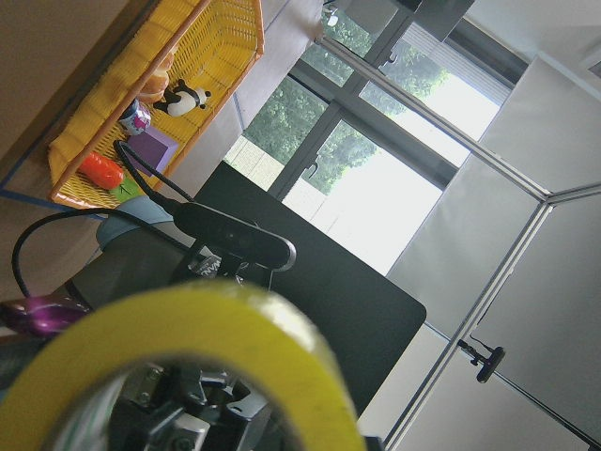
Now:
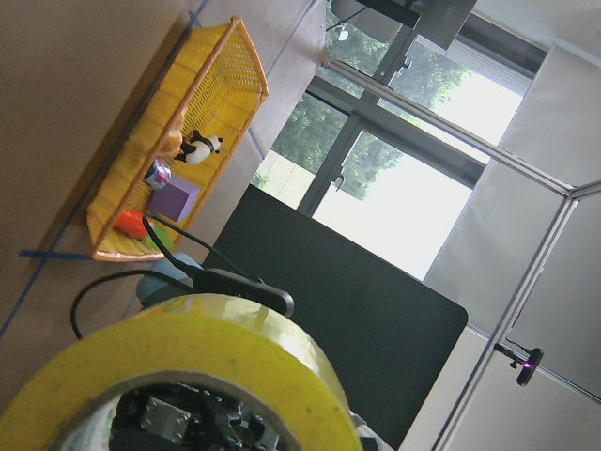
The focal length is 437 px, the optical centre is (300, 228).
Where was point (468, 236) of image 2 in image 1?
[434, 236]
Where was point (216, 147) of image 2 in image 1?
[202, 101]
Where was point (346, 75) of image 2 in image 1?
[338, 54]
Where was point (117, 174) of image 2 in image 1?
[90, 109]
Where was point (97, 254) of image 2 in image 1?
[57, 195]
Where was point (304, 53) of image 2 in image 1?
[299, 23]
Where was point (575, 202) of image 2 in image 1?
[550, 207]
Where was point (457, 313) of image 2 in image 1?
[417, 310]
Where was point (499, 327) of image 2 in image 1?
[464, 324]
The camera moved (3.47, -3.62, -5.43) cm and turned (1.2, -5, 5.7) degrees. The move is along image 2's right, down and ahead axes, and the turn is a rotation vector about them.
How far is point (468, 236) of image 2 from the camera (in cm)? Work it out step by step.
Match in image 1: (434, 236)
Lens distortion: small
Without the rotation = (434, 236) rotated by (-1.2, 5, -5.7) degrees = (478, 230)
Disparity in x = 478 - 468 = 10 px
Pixels from centre = 478 - 300 = 178 px
Depth = (focal length · move right - pixels from centre · move ahead) / disparity = (437 · 3.47 - 178 · (-5.43)) / 10 = (1516.39 - (-966.54)) / 10 = 2482.93 / 10 = 248.3 cm
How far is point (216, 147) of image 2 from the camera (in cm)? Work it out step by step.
Match in image 1: (202, 101)
Lens distortion: small
Without the rotation = (202, 101) rotated by (-1.2, 5, -5.7) degrees = (230, 121)
Disparity in y = 121 - 147 = -26 px
Pixels from centre = 121 - 228 = -107 px
Depth = (focal length · move down - pixels from centre · move ahead) / disparity = (437 · (-3.62) - (-107) · (-5.43)) / (-26) = (-1581.94 - 581.01) / (-26) = -2162.95 / (-26) = 83.2 cm
